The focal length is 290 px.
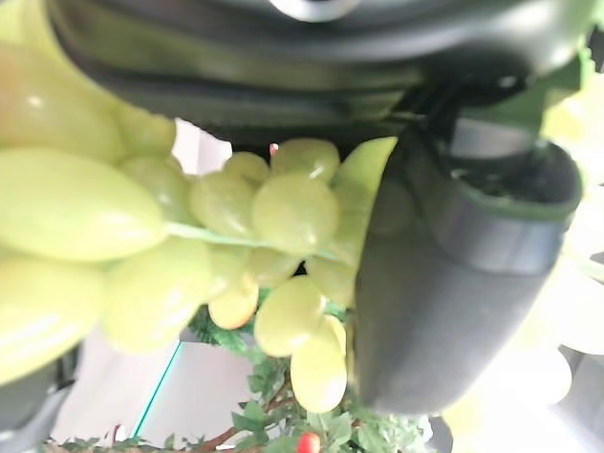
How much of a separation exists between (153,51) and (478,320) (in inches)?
3.73

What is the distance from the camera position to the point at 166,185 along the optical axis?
78 mm

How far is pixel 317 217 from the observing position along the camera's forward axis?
7.3 cm

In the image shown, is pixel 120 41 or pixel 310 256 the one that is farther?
pixel 310 256

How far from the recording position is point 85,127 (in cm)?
7.0

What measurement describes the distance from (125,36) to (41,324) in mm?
62

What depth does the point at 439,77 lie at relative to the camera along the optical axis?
6.6 cm

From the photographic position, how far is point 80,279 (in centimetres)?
6.8

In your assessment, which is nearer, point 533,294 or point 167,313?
point 533,294

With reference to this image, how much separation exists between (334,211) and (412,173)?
2.2 cm

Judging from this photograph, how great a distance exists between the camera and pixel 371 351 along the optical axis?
3.13 inches

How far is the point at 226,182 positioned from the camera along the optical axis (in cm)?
8.2

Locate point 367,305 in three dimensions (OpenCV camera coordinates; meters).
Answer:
(0.018, 0.022, 0.078)

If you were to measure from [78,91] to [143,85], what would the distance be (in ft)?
0.057

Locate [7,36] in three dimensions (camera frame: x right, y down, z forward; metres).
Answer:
(-0.071, -0.046, 0.072)

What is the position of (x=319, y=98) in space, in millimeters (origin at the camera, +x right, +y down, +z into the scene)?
(5, -32, 74)

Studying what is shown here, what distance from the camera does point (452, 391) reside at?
0.251 ft

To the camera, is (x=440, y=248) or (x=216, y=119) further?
(x=216, y=119)

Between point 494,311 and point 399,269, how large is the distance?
22mm

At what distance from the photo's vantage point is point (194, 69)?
7.1cm
